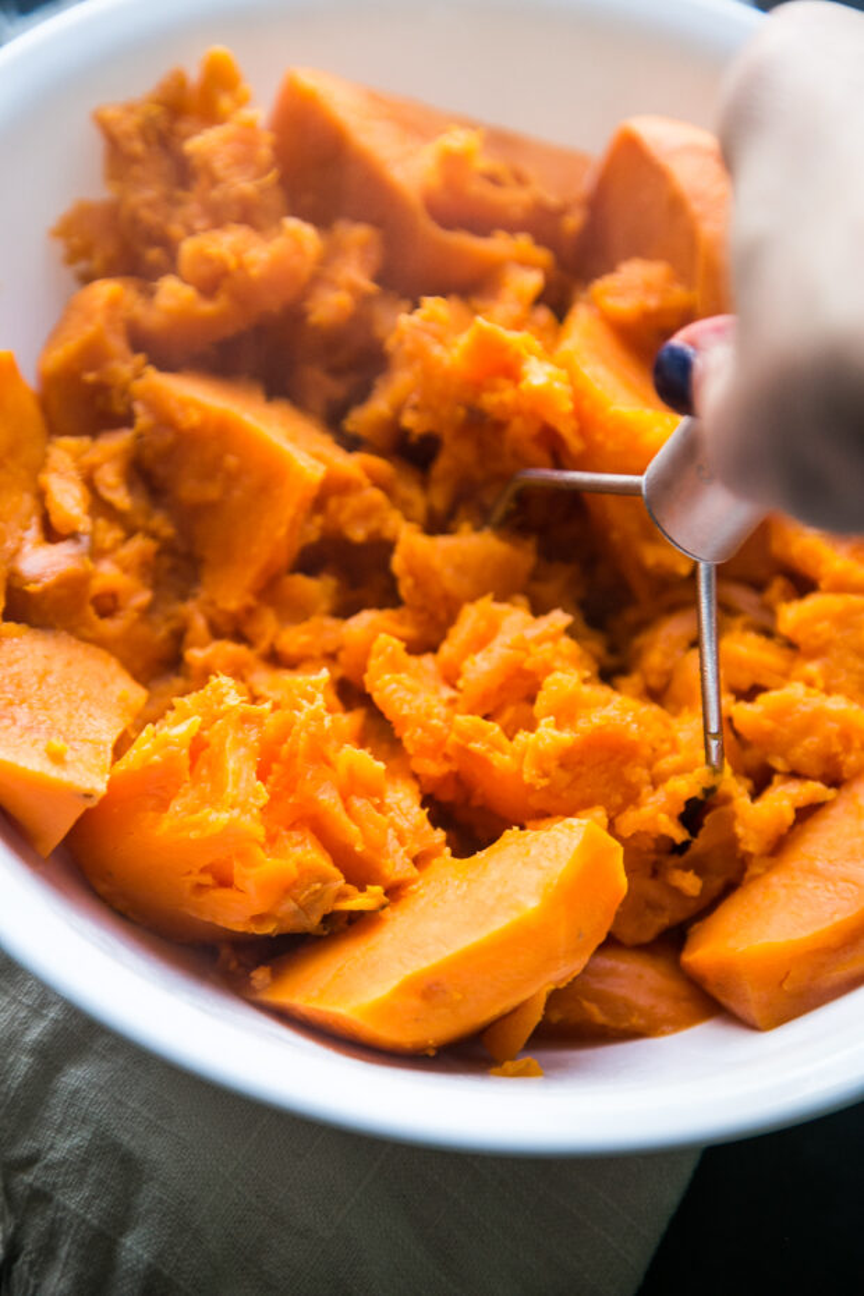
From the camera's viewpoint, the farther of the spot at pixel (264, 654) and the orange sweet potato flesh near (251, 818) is the spot at pixel (264, 654).
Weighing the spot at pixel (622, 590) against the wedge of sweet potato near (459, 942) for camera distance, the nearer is the wedge of sweet potato near (459, 942).
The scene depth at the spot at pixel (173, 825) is 0.319 metres.
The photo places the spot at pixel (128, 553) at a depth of 0.365 metres.
